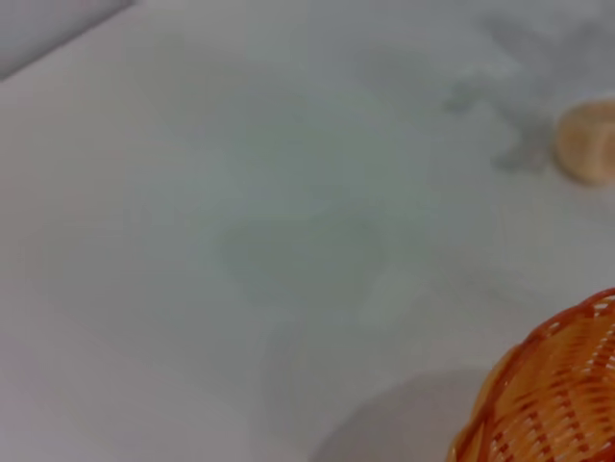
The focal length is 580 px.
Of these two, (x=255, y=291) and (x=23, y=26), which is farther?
(x=23, y=26)

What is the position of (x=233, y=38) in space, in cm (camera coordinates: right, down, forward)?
(-5.2, -15.2, 45.9)

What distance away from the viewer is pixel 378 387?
11.90 inches

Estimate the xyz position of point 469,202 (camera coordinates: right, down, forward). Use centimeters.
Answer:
(11.3, -2.1, 39.5)

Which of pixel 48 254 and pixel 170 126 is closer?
pixel 48 254

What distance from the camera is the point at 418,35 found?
50.8 cm

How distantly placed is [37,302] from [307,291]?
140mm

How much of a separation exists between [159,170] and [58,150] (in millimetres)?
62

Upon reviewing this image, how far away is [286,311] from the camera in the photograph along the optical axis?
31.9 centimetres

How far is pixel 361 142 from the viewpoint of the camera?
1.352 feet

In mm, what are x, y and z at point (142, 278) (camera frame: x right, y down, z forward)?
(-85, 24, 316)

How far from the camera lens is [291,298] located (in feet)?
1.06

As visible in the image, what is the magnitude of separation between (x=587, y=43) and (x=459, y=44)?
0.450 feet

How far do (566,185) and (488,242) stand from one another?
0.305 feet

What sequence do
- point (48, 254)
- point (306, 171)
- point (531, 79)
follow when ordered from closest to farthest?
1. point (48, 254)
2. point (306, 171)
3. point (531, 79)

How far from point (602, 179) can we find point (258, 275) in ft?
0.86

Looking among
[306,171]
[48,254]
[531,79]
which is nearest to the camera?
[48,254]

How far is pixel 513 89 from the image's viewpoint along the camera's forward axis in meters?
0.48

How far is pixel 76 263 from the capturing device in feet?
1.03

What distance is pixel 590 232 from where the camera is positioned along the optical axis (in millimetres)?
399

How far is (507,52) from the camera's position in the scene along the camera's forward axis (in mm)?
516

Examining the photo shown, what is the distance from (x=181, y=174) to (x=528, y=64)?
327 millimetres

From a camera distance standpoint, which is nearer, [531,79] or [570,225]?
[570,225]
